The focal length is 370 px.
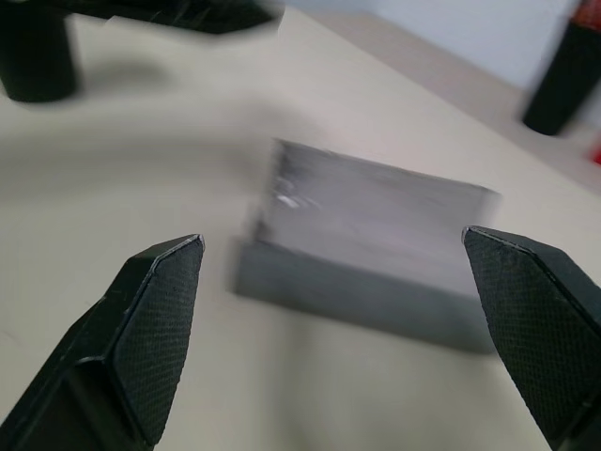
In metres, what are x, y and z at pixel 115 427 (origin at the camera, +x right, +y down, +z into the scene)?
(-0.029, 0.033, 0.060)

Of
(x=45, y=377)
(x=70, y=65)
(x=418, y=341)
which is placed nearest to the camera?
(x=45, y=377)

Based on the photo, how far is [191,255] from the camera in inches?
3.60

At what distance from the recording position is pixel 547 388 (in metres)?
0.066

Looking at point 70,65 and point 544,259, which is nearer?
point 544,259

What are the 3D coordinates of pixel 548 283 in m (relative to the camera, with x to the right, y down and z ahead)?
(0.045, 0.010, 0.066)

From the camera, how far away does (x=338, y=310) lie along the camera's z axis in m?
0.189

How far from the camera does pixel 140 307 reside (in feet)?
0.208

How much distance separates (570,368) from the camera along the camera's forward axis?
0.200 feet

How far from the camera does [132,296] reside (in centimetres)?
6.4

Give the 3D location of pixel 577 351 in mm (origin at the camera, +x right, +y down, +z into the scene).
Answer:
(46, 21, 60)

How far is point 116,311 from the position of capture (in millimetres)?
61

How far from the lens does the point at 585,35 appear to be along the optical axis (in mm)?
387

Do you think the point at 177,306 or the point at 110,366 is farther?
the point at 177,306

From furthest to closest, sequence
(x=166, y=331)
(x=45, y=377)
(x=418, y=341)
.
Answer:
(x=418, y=341) → (x=166, y=331) → (x=45, y=377)

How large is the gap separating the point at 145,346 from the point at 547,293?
0.238 ft

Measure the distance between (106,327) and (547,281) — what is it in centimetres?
7.6

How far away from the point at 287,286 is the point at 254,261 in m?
0.021

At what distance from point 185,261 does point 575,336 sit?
3.04 inches

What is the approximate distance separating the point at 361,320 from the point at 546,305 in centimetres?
12.7

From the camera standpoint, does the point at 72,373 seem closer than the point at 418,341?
Yes

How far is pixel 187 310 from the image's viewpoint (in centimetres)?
8.9
